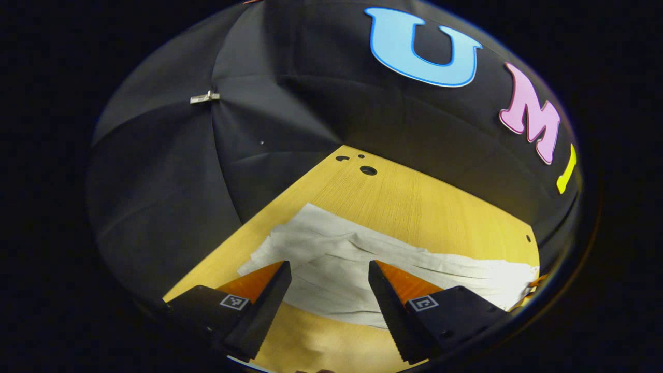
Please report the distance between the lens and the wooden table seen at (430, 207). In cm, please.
35.4 centimetres from the camera.

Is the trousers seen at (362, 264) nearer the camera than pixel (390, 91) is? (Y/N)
Y.

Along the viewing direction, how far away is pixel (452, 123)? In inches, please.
That's 13.8 inches.

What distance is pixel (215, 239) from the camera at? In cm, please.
It's roughly 52.8 centimetres from the lens.

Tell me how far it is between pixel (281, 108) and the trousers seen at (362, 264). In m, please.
Straight line: 0.566 metres.

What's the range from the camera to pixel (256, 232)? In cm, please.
It's 24.1 centimetres away.

